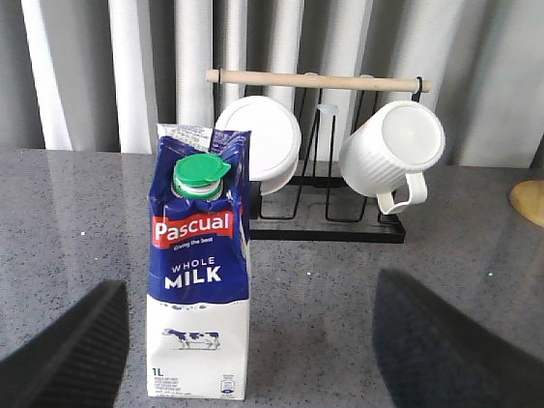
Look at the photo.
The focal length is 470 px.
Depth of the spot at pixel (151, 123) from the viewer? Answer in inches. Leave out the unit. 26.1
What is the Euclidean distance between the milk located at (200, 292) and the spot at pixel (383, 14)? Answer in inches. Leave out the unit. 19.4
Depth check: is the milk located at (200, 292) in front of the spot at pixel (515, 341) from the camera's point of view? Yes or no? Yes.
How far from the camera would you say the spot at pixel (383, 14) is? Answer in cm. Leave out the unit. 63.5
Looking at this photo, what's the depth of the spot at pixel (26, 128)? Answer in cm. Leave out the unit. 68.8
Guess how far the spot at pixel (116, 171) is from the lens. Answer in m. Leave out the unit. 0.647
